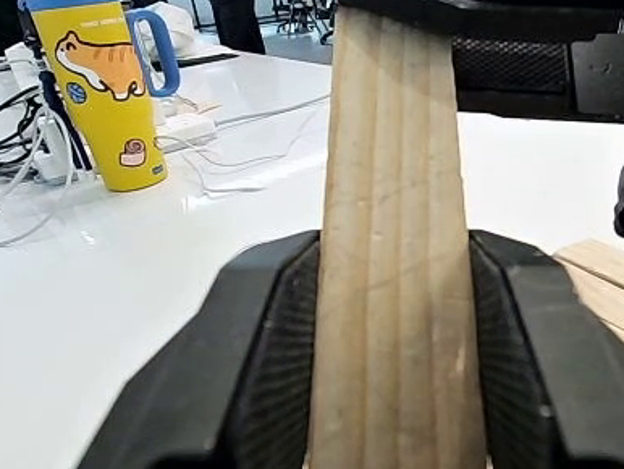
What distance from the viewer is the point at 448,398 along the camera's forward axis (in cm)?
7.7

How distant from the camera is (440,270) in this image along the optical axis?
3.41 inches

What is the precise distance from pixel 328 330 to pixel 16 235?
53.8 cm

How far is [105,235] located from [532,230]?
0.39 metres

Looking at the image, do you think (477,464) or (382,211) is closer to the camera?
(477,464)

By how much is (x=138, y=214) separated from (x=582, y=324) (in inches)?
20.46

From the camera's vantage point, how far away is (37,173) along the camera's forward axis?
682mm

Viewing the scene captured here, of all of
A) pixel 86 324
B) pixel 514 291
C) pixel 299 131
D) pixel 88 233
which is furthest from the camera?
pixel 299 131

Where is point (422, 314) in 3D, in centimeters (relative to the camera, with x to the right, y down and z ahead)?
(1.9, 1.4, 8.3)

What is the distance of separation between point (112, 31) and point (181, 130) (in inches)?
7.83

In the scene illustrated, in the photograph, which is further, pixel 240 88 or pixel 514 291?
pixel 240 88

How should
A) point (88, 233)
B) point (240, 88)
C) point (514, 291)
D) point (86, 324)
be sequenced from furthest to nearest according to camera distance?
point (240, 88)
point (88, 233)
point (86, 324)
point (514, 291)

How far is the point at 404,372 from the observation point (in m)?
0.08

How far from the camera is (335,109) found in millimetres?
106

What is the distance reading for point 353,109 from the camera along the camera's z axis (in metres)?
0.10

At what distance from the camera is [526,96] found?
0.14 metres

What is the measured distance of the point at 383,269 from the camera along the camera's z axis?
0.289ft

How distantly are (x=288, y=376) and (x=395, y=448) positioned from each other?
0.02m

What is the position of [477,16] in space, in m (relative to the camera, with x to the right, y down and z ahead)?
(0.037, -0.049, 0.104)

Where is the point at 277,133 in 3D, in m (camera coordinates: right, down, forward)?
(-0.049, -0.147, 0.719)

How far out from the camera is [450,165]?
0.316ft
